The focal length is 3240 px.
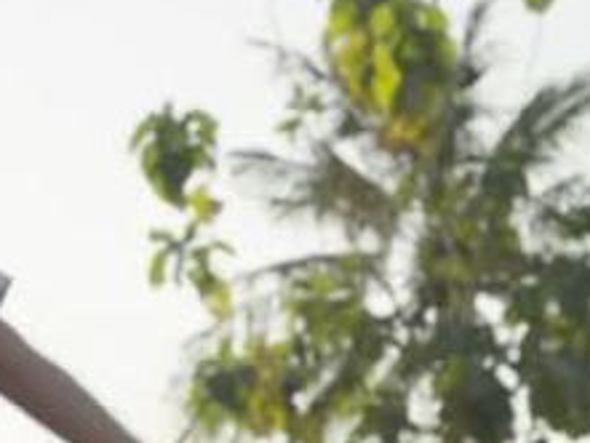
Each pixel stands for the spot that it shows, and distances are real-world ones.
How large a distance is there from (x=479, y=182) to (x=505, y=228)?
0.20 meters

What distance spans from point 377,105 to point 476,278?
66cm

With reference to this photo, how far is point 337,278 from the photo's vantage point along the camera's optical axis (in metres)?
10.5

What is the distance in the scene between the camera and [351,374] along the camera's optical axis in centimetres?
1011

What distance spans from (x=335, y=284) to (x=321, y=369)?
1.11 ft

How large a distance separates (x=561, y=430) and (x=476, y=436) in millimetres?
255

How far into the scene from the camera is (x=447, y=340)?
9.68 metres

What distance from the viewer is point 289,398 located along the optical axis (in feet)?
33.2

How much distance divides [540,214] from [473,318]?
573 mm

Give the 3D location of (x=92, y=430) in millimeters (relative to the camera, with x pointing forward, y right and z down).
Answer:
(3060, -192, 198)

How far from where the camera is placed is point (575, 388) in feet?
30.8

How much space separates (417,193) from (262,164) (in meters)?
0.90

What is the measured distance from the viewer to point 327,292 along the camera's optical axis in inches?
409

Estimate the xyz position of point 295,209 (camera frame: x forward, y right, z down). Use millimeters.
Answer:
(11171, 0, -41)

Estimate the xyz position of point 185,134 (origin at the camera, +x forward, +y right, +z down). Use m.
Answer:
(10.26, -0.35, -0.27)

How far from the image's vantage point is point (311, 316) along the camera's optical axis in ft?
33.8

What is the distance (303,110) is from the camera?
439 inches

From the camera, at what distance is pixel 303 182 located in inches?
439
